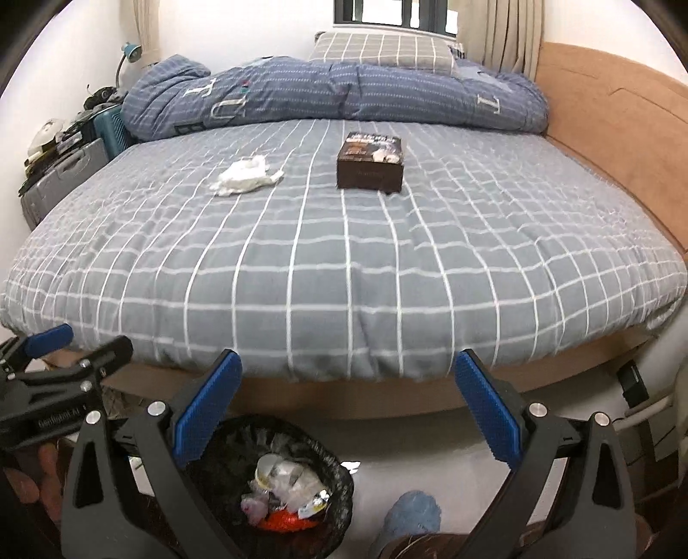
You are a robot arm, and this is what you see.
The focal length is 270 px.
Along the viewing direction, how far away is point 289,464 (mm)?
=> 418 millimetres
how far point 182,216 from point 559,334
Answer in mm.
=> 496 millimetres
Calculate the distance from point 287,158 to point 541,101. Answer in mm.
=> 1228 millimetres
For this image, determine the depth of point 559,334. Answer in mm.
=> 219 millimetres
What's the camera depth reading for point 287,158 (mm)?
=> 442 millimetres
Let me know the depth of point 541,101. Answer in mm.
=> 778 millimetres
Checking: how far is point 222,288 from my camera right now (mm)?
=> 211 millimetres
